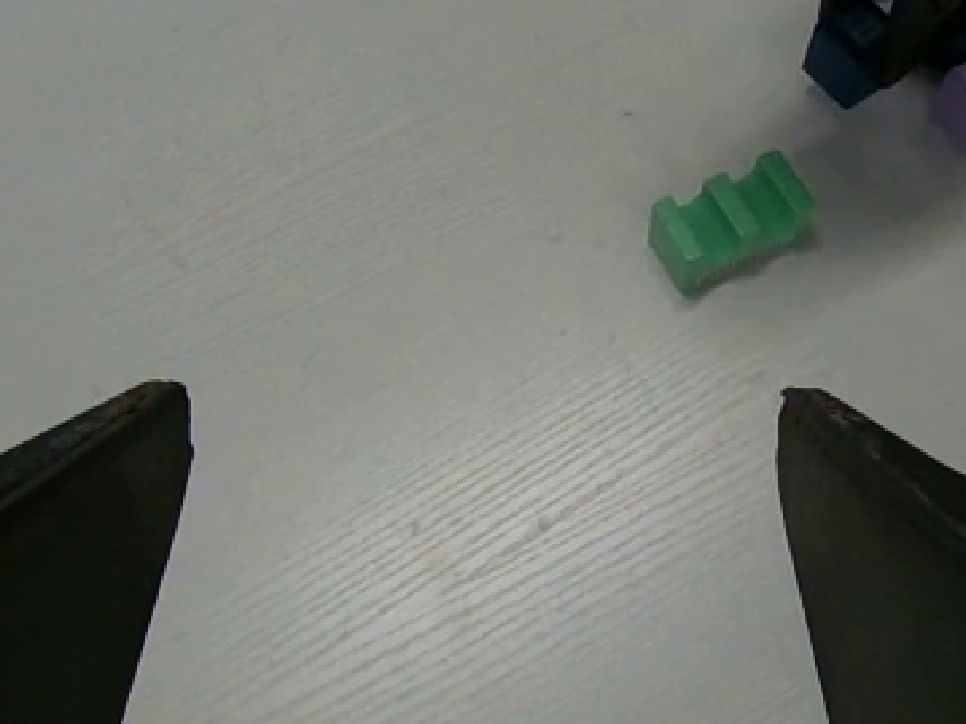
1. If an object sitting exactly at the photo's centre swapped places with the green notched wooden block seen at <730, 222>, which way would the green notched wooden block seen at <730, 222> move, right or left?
Left
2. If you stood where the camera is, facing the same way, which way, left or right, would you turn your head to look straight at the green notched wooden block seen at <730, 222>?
Right
